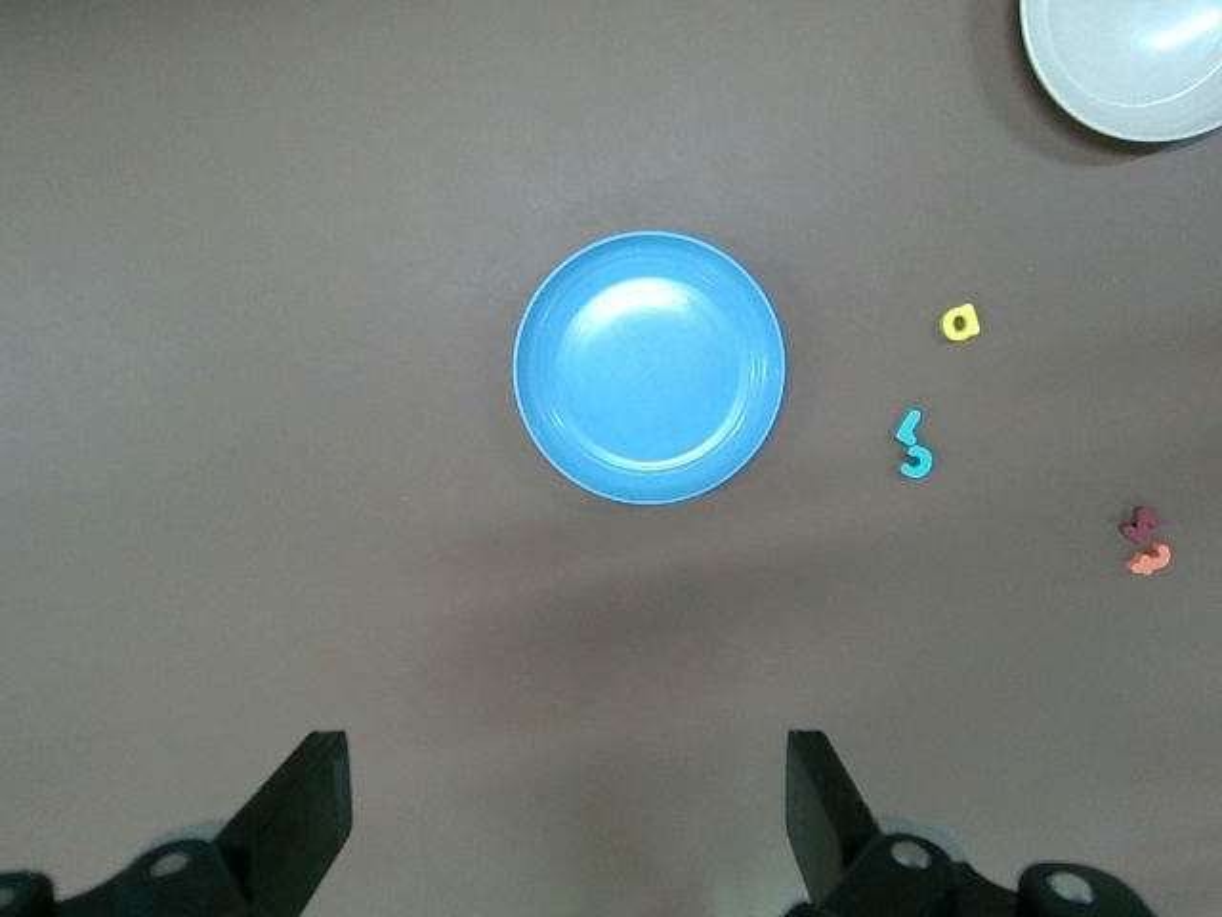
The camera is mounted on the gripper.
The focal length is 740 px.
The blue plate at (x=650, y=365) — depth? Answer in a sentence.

The camera is 554 mm from the blue plate at (x=650, y=365).

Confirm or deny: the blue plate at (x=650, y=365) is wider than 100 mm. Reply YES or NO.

YES

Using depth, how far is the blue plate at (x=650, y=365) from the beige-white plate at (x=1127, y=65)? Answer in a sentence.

They're about 390 mm apart.

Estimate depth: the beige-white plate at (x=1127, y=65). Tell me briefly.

About 510 mm.

